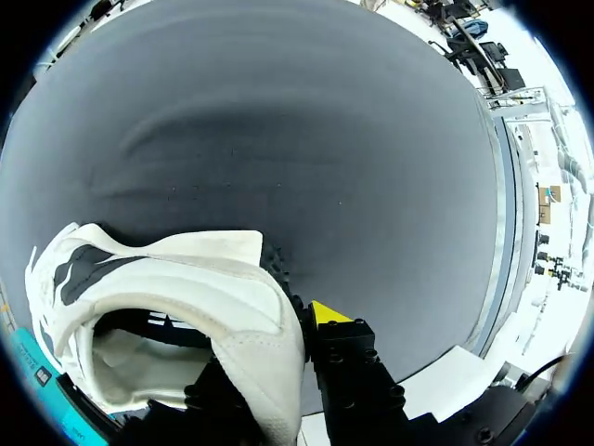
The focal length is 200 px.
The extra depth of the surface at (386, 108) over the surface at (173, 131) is 4.7 cm.
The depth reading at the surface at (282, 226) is 15.6 cm.
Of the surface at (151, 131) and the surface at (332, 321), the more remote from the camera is the surface at (151, 131).
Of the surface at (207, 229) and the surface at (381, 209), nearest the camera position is the surface at (207, 229).
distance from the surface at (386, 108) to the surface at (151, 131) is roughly 23.9 cm
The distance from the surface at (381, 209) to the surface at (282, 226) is 9.9 cm.
